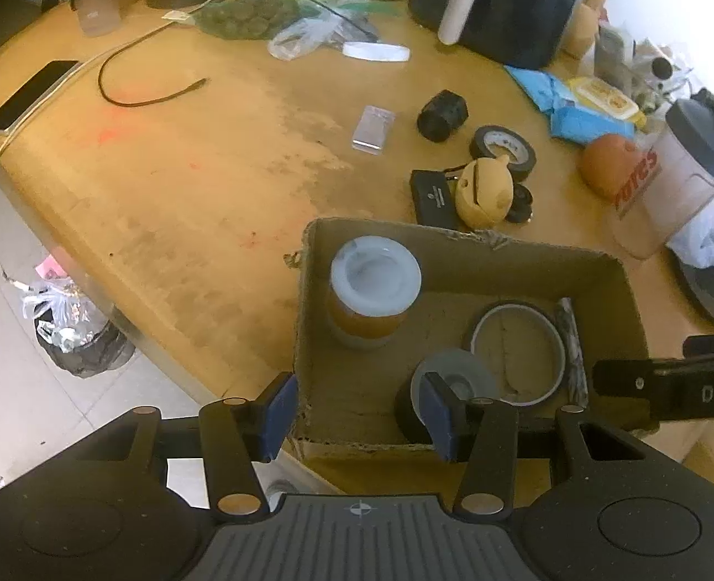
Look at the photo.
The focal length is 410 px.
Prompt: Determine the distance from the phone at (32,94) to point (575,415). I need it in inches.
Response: 25.3 inches.

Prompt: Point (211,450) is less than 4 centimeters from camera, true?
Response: No.

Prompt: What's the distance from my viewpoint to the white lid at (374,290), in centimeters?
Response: 23.9 centimeters.

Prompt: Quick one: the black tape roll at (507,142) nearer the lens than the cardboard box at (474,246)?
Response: No.

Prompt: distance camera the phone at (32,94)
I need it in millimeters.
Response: 376 millimeters.

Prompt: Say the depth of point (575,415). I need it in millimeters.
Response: 90 millimeters.

